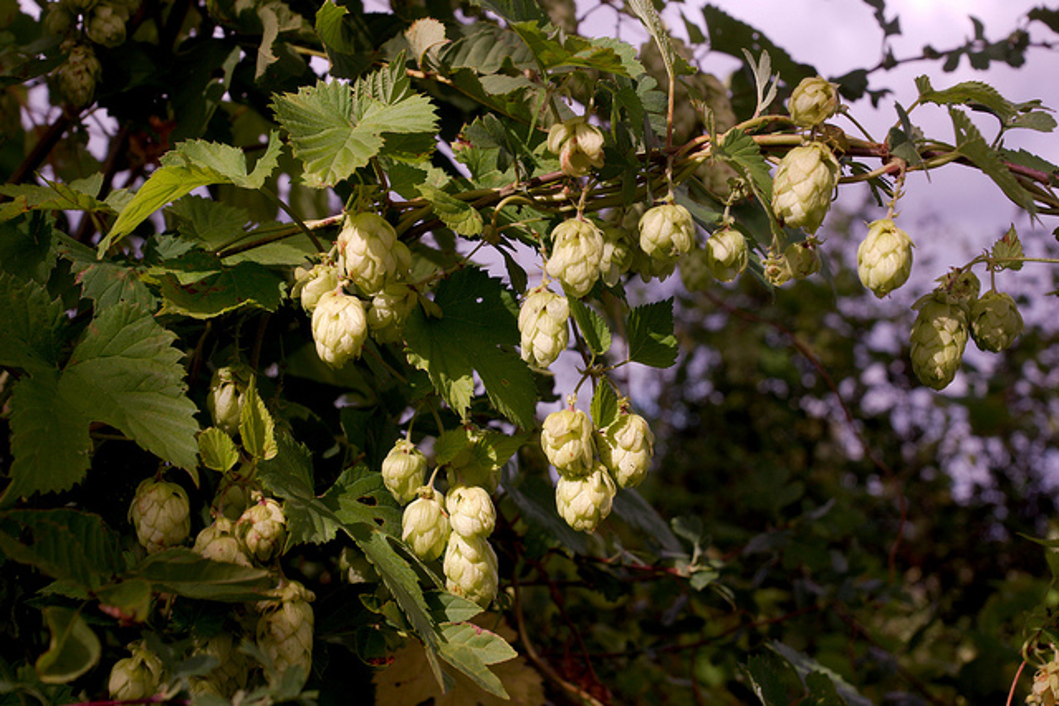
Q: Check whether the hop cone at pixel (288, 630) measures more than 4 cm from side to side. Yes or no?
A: No.
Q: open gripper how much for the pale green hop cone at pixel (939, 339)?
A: Approx. 2.2 cm.
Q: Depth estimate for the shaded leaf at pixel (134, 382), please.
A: Approx. 43.5 cm.
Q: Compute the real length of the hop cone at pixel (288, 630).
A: Approx. 3.5 cm.
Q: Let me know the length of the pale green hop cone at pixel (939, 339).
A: Approx. 3.9 cm.
